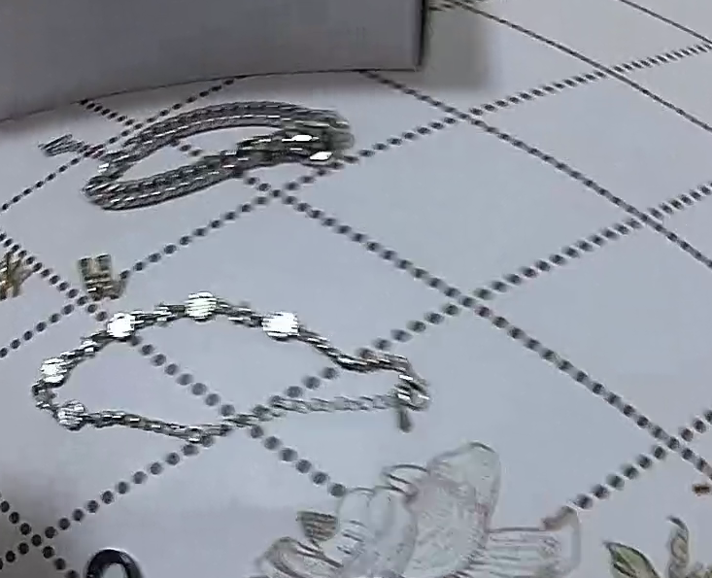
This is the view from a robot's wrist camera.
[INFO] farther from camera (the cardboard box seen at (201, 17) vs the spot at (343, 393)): cardboard box seen at (201, 17)
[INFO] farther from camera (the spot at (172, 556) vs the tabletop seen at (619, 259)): tabletop seen at (619, 259)
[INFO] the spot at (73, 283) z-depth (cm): 16.2
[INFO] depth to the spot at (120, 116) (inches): 7.7
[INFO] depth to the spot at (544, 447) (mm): 130
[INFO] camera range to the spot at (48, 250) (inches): 6.7
